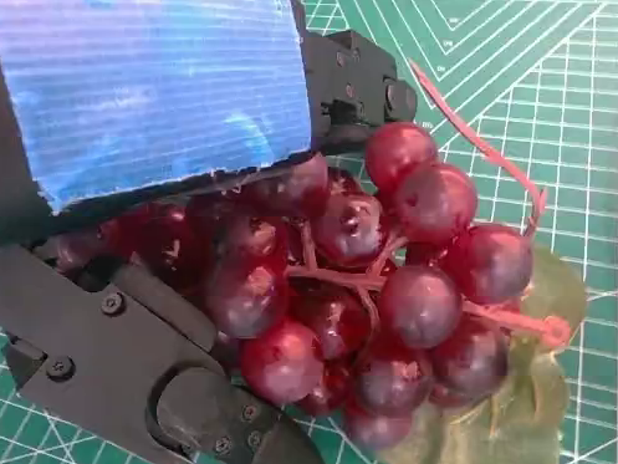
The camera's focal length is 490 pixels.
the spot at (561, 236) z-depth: 14.9 centimeters
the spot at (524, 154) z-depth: 17.1 centimeters
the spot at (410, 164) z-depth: 10.8 centimeters
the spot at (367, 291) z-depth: 10.6 centimeters
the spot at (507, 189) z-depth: 16.3 centimeters
